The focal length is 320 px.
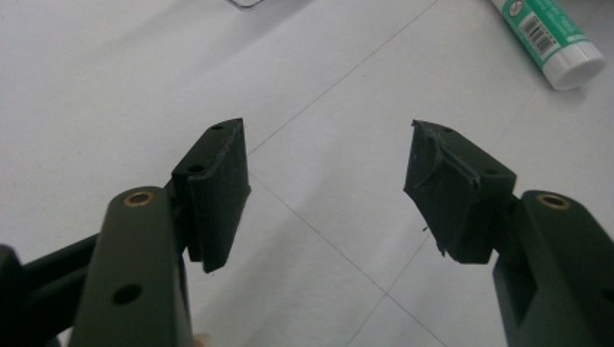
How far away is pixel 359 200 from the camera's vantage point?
152mm

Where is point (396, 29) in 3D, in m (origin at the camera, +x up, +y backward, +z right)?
(0.099, -0.216, 0.061)

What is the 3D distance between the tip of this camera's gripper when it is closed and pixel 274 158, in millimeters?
59

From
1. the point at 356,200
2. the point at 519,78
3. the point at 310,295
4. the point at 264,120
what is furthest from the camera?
the point at 519,78

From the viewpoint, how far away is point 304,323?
4.92 inches

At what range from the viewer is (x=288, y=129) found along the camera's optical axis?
6.75 inches

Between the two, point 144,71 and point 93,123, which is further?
point 144,71

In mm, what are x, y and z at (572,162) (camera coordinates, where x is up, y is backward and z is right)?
(6, -167, 142)

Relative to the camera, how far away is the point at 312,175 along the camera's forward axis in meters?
0.16

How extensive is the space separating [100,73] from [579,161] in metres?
0.28

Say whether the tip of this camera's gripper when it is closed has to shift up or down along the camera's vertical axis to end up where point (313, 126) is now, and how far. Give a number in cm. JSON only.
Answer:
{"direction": "up", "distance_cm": 2.1}

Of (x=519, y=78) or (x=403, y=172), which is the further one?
(x=519, y=78)

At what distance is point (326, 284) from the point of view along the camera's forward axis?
0.13 m

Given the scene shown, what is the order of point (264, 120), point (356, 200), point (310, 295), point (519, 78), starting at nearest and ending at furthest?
point (310, 295) → point (356, 200) → point (264, 120) → point (519, 78)

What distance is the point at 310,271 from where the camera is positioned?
135 millimetres

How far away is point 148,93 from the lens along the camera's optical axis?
181 millimetres

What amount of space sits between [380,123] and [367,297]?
0.09m

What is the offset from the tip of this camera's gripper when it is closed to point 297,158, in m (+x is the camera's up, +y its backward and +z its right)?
(0.003, -0.055, -0.010)

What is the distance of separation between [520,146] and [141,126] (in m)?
0.21

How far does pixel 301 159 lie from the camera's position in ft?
0.53

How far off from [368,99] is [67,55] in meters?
0.19

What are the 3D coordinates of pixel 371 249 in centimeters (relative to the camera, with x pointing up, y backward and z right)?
(-3.4, -14.1, 2.9)

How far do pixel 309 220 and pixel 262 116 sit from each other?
0.07m

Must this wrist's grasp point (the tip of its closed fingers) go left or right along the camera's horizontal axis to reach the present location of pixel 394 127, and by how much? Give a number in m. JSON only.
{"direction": "right", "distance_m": 0.044}

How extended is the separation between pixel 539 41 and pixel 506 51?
19 mm

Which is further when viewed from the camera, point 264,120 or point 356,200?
point 264,120

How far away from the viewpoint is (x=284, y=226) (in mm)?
145
